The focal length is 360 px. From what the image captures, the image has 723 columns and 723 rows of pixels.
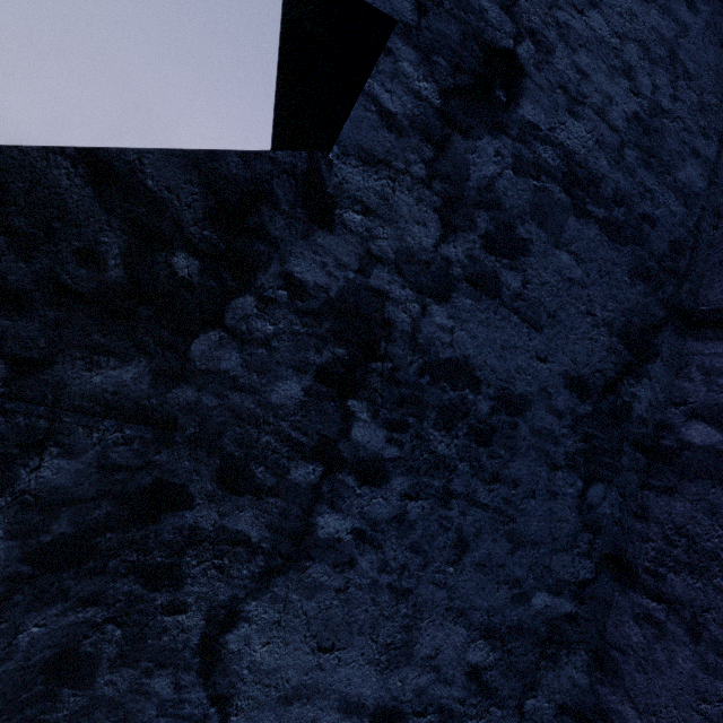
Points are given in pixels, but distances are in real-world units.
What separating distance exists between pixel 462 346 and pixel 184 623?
1641 millimetres

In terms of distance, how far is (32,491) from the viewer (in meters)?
1.07

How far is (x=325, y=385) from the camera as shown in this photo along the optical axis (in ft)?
5.15

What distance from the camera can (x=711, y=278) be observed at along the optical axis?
90.4 inches

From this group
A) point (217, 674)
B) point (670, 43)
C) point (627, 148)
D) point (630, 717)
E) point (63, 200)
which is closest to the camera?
point (63, 200)

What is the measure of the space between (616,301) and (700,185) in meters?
1.12

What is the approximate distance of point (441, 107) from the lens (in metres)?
1.78

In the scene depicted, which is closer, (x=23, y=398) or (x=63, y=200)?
(x=63, y=200)

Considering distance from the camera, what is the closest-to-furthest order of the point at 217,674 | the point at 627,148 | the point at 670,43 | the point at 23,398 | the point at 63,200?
the point at 63,200 → the point at 23,398 → the point at 217,674 → the point at 627,148 → the point at 670,43

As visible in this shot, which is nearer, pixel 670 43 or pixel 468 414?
pixel 468 414

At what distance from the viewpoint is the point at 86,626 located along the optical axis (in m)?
1.28

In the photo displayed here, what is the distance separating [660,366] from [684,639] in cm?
140

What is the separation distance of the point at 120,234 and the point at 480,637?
88.8 inches

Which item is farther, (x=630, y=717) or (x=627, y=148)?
(x=627, y=148)

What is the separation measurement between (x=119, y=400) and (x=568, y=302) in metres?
2.16

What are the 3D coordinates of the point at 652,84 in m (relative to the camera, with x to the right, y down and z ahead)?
(1.82, -1.73, 2.26)

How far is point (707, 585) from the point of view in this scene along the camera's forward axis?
5.57 feet

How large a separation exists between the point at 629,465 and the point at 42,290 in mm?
2762

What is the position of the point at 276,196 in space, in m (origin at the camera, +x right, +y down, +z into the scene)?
(-0.33, -0.64, 1.39)

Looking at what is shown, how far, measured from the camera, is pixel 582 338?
6.64ft

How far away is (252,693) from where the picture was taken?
145 centimetres

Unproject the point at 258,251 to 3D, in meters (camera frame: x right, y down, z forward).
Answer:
(-0.40, -0.43, 1.41)

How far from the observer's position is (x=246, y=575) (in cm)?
145
